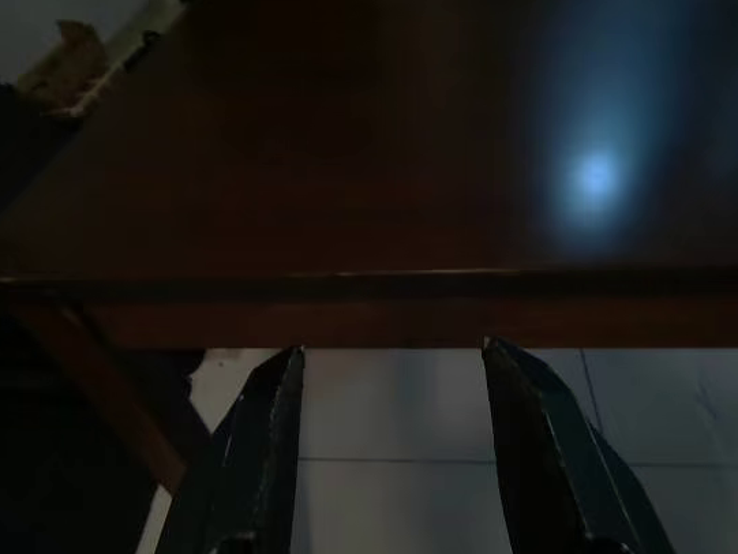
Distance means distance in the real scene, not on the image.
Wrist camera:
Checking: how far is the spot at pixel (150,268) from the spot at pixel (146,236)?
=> approximately 2.7 cm
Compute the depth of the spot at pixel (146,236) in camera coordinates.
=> approximately 28.8 cm
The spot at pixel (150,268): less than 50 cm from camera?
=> yes
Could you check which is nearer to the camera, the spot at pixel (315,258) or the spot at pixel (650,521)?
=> the spot at pixel (650,521)
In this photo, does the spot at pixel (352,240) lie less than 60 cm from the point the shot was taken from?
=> yes
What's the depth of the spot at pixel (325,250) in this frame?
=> approximately 25.9 cm
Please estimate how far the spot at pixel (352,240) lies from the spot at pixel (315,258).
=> approximately 1.9 cm
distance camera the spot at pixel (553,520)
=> approximately 7.6 cm
